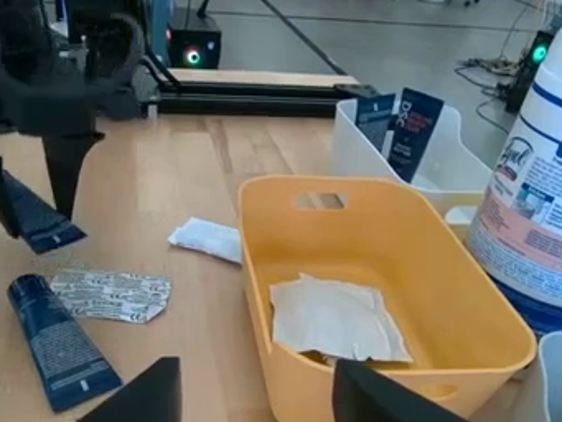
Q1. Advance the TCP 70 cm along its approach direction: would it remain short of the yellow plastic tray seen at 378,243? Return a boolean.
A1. false

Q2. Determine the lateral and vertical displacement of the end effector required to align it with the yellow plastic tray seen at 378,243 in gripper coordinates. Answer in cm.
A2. 12.2 cm to the right / 6.1 cm down

